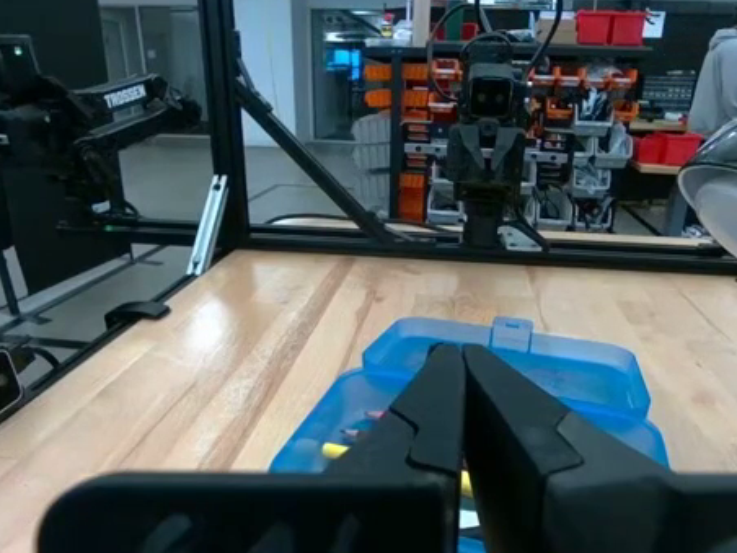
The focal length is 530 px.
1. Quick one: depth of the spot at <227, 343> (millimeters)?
521 millimeters or so.
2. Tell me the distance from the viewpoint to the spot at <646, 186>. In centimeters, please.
It's 229 centimeters away.
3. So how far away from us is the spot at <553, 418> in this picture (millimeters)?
Roughly 70 millimeters from the viewpoint.
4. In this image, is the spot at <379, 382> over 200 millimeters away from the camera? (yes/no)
Yes
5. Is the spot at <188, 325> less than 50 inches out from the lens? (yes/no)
Yes
